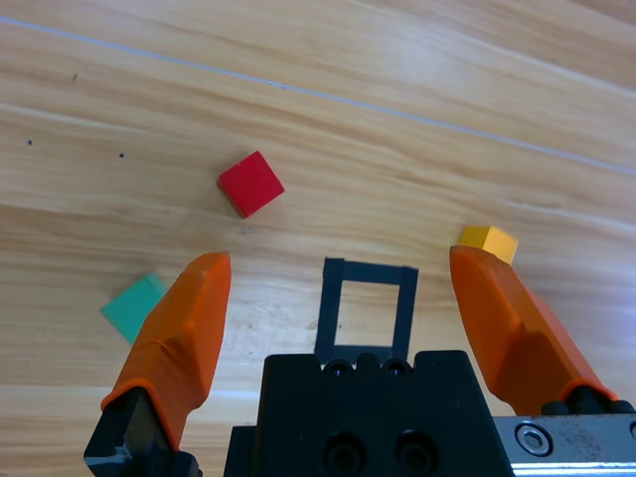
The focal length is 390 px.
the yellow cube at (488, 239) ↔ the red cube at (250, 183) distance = 23.6 centimeters
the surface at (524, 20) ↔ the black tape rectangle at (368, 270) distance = 34.1 centimeters
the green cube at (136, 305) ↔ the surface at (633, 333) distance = 58.0 centimeters
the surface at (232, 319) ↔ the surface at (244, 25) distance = 26.8 centimeters
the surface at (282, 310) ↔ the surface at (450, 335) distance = 18.6 centimeters
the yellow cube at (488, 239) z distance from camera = 38.3 centimeters
